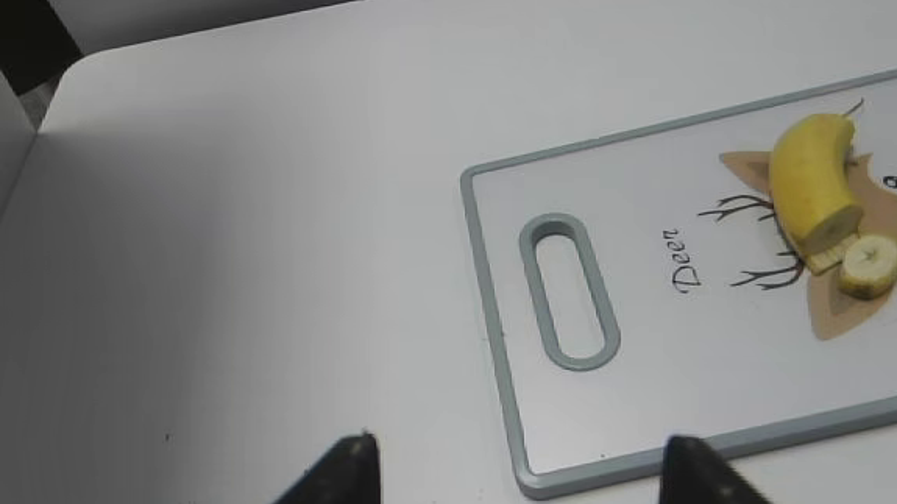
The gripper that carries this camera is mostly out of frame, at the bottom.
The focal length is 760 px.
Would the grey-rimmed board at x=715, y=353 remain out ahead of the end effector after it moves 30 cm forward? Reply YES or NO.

NO

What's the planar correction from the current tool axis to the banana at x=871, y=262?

Right: 17.5 cm / down: 4.6 cm

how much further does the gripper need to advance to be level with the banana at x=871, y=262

25.8 cm

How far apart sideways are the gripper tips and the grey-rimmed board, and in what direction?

Right: 9.8 cm

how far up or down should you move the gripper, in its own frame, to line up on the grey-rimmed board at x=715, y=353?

Down: 8.5 cm

